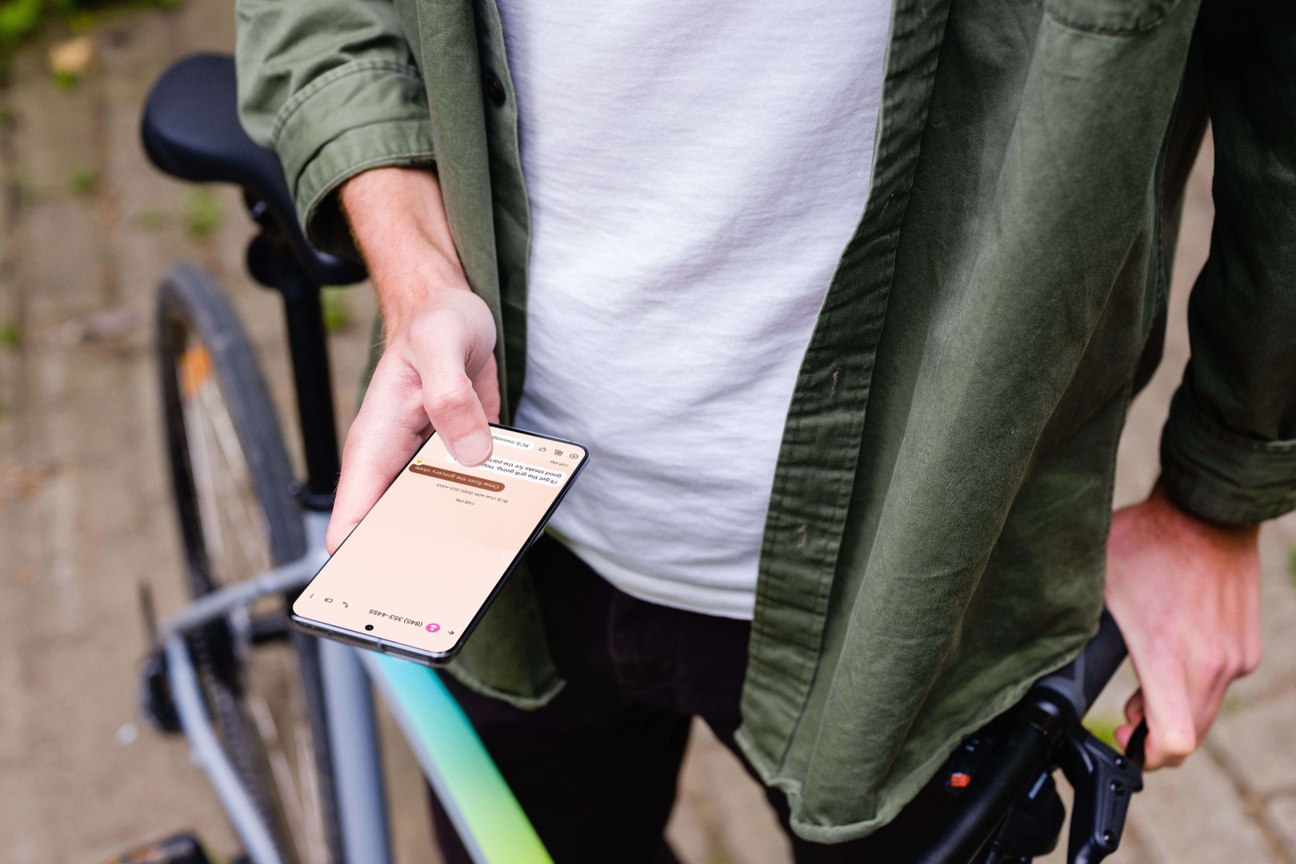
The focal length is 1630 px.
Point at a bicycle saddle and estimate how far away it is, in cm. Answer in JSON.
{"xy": [226, 150], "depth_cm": 100.9}
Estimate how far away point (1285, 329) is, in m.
0.751
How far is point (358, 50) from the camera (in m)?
0.881
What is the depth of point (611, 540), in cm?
85.0
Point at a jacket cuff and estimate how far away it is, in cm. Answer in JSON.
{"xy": [348, 140], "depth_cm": 86.6}
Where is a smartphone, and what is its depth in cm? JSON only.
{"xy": [439, 547], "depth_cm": 78.4}
